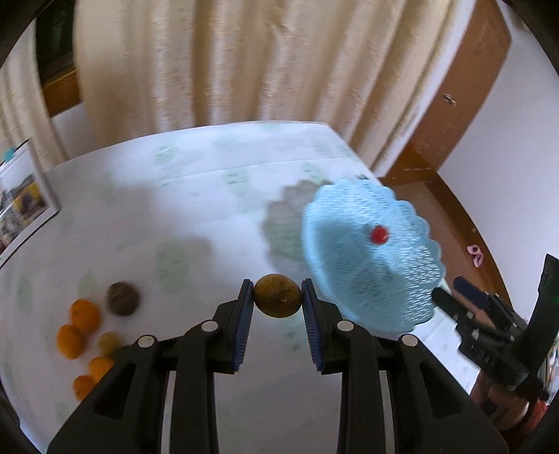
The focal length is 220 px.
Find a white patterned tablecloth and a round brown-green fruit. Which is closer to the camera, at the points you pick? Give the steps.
White patterned tablecloth: at (196, 217), depth ≈ 26.8 cm
Round brown-green fruit: at (277, 296), depth ≈ 11.0 cm
Compare the depths: 11.0 < 26.8
Closer: round brown-green fruit
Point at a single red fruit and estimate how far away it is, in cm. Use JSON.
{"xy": [379, 234], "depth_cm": 28.4}
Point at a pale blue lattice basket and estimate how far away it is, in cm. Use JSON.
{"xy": [412, 279], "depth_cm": 25.7}
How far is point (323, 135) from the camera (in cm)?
44.7
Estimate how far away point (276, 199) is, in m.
0.311
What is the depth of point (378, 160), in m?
0.923
